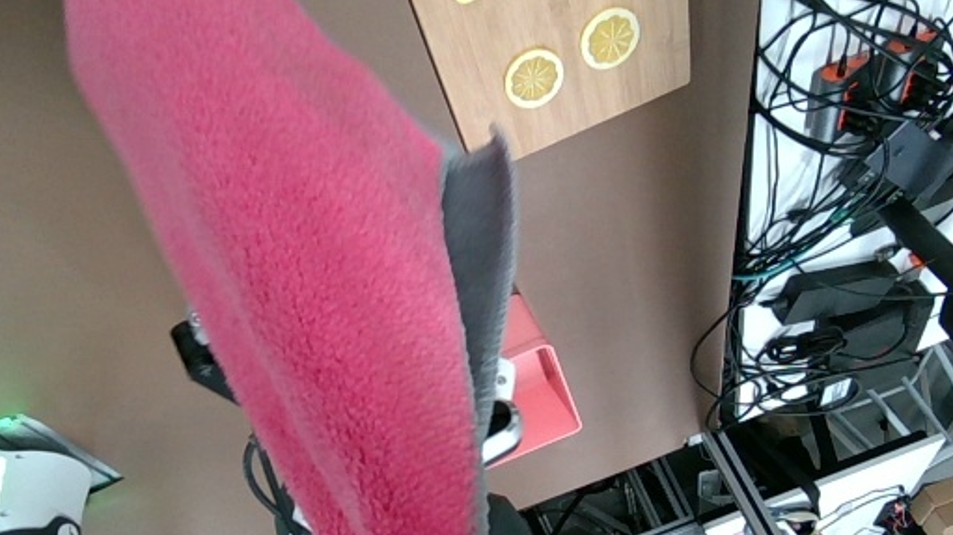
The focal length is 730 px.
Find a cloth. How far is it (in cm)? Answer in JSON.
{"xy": [321, 276], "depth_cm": 14.9}
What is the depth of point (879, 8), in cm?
76.4
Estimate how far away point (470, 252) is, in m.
0.178
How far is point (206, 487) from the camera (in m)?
1.136
